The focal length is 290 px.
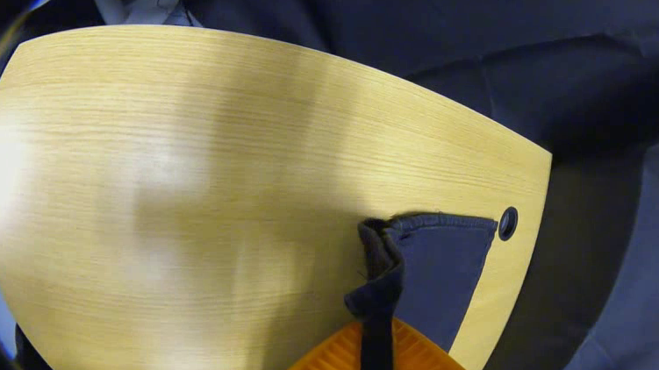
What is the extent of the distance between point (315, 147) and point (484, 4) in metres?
0.467

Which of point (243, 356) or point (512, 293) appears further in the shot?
point (512, 293)

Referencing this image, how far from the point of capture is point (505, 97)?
0.511 meters

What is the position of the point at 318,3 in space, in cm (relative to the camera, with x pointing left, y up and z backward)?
(5.6, 51.4, -56.7)

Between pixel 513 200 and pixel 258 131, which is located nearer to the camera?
pixel 258 131

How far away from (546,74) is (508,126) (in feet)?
0.588

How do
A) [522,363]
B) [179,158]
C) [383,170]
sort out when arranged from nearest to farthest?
[179,158] → [383,170] → [522,363]

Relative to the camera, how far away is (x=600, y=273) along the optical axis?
1.023 ft

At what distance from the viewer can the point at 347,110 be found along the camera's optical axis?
0.250 m

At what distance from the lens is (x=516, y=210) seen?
1.295ft

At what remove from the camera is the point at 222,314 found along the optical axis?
0.231 metres

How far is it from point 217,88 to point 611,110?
26.11 inches

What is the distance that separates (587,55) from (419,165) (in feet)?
1.575

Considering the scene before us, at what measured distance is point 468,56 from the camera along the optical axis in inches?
19.10

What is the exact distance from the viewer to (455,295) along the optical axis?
1.147 feet

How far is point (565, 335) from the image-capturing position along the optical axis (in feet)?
1.068

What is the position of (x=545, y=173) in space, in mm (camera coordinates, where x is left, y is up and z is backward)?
(-418, 37, -432)

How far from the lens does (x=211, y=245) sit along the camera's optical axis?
22.2 centimetres

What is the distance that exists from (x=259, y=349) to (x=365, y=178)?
0.236m

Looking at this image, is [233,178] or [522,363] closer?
[233,178]

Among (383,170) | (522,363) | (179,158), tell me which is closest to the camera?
(179,158)

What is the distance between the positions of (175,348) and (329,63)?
0.350 meters

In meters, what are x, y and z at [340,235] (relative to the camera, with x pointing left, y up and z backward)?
(-0.010, -0.055, -0.268)
